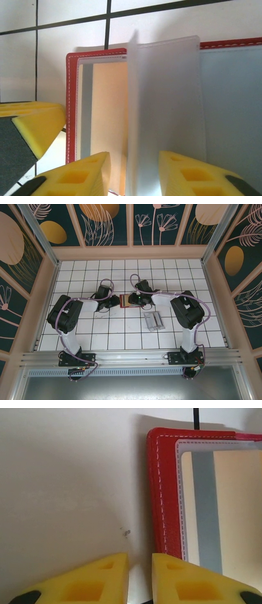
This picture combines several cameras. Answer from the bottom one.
Prompt: In 3D, how far are the fingertips from the cream credit card at 229,510?
Response: 0.052 m

